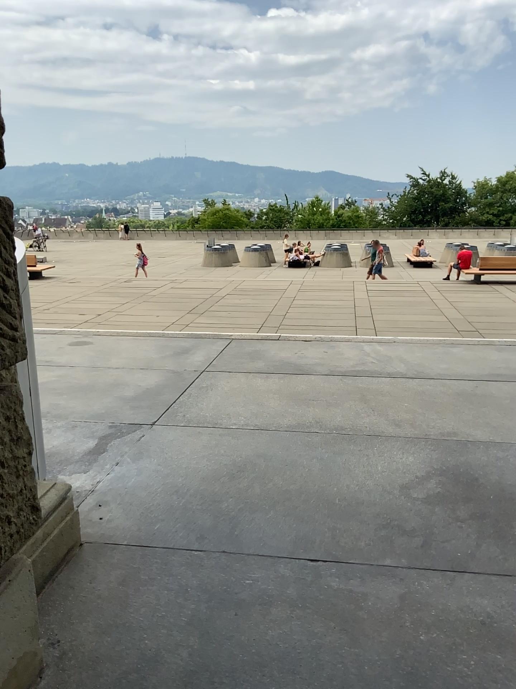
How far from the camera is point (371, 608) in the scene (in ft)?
6.71

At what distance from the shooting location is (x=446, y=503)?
109 inches

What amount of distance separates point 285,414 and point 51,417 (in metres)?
1.62

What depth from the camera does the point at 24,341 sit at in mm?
1593

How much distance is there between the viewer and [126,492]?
2.89m

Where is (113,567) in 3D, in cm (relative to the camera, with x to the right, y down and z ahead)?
(-58, 90, 229)

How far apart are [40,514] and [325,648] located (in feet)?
3.34

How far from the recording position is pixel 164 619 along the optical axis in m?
2.00

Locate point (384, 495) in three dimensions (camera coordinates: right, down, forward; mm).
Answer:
(622, 758, 2846)

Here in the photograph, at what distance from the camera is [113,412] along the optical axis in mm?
4074

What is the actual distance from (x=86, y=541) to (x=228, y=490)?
29.7 inches

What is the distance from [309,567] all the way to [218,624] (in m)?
0.47

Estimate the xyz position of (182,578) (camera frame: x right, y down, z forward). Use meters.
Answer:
(-0.30, 0.91, 2.22)

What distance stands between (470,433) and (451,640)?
193 centimetres

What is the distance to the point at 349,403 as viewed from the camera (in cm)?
422

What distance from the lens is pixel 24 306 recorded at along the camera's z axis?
162cm

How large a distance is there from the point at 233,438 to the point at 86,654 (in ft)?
6.08

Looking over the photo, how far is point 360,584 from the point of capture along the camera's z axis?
85.7 inches
